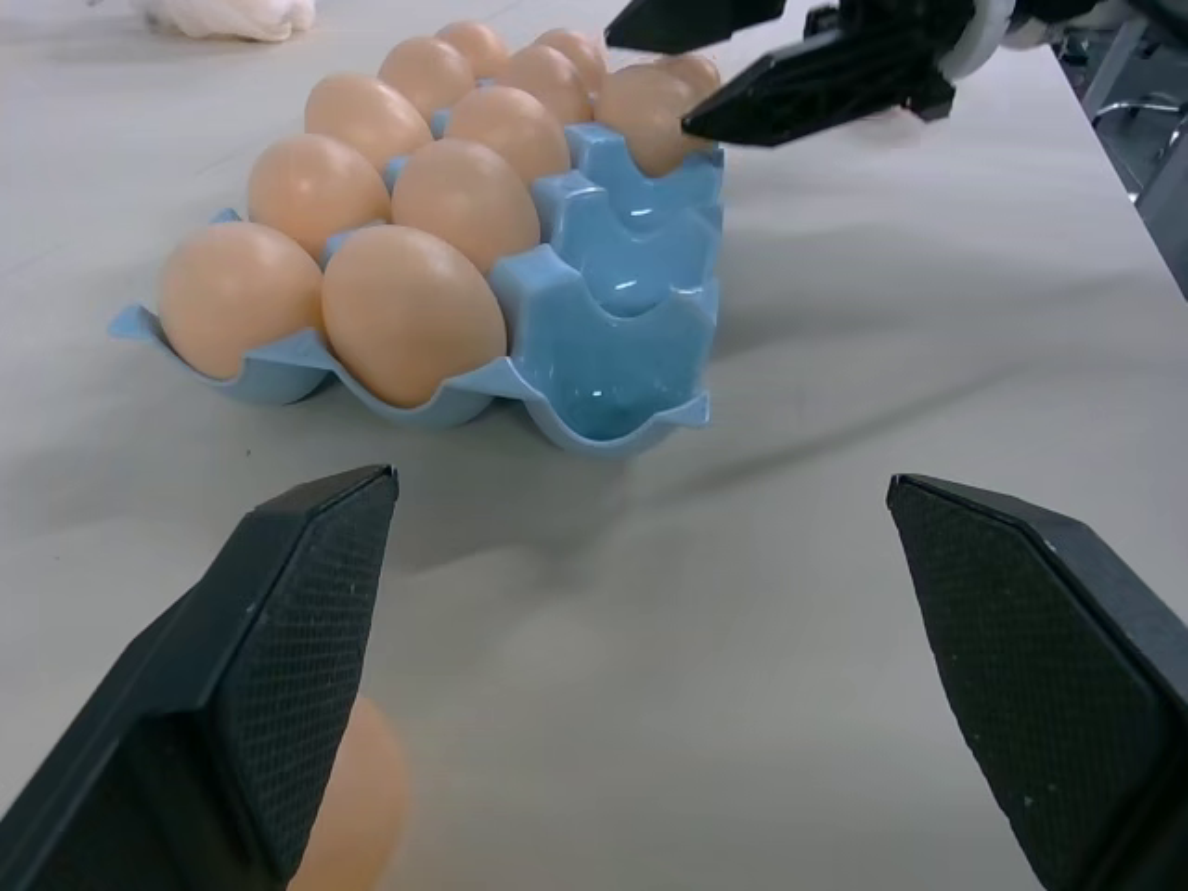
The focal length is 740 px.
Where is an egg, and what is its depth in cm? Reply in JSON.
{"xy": [411, 310], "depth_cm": 16.1}
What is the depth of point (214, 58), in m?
0.422
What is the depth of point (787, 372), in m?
0.224
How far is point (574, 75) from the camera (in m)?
0.271
